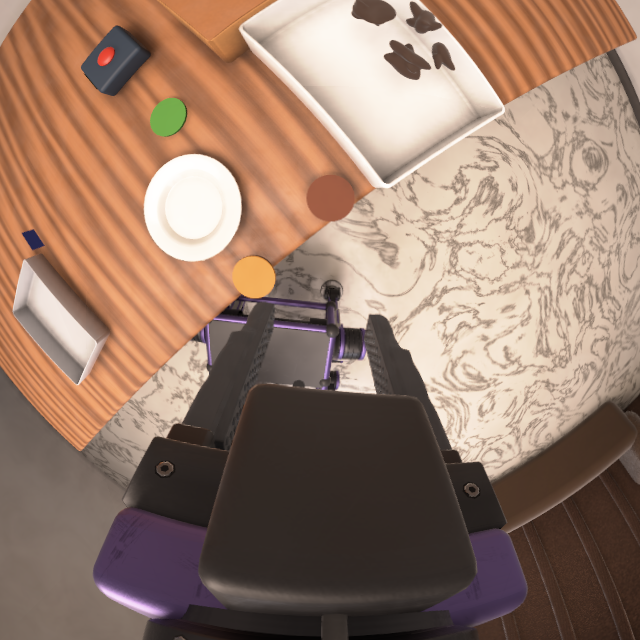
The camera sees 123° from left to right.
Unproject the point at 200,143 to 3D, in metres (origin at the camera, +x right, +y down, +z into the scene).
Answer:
(-0.182, -0.269, 0.374)

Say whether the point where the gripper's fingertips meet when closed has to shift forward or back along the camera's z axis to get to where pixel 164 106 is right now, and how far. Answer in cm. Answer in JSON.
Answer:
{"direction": "forward", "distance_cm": 16.9}

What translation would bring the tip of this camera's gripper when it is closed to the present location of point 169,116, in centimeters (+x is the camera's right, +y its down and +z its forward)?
(-23.4, -31.7, 17.7)

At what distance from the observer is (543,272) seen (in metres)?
1.169

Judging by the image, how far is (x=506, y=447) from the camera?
1709mm

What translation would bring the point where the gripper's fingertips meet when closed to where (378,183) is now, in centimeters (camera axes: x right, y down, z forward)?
(7.3, -17.1, 17.2)

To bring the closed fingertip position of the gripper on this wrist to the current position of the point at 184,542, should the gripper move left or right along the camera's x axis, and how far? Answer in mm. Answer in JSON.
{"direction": "left", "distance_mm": 23}

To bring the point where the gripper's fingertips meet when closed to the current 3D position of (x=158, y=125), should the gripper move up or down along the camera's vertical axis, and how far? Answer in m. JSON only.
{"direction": "up", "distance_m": 0.307}

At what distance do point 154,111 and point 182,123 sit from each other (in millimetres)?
61

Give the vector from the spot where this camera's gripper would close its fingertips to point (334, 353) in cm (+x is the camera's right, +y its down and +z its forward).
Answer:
(3.8, 8.7, 61.0)

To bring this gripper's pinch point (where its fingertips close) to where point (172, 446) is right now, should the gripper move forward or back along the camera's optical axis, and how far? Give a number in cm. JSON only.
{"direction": "back", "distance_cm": 11.1}

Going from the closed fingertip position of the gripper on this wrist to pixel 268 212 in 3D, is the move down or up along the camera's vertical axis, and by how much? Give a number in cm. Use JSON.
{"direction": "up", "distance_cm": 16.2}

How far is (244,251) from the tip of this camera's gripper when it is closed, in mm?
324

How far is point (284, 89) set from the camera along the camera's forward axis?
0.341m

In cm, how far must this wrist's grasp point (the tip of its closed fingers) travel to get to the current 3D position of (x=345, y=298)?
109.2

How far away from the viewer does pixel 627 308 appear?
122.9 centimetres

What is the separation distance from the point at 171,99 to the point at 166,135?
2.42 inches

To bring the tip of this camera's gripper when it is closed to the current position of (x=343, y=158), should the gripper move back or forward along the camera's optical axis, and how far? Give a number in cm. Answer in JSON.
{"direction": "forward", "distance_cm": 21.9}

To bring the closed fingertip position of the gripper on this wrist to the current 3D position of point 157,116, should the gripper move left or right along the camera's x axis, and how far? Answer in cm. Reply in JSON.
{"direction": "left", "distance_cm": 25.6}

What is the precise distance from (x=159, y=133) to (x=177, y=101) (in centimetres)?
5.8
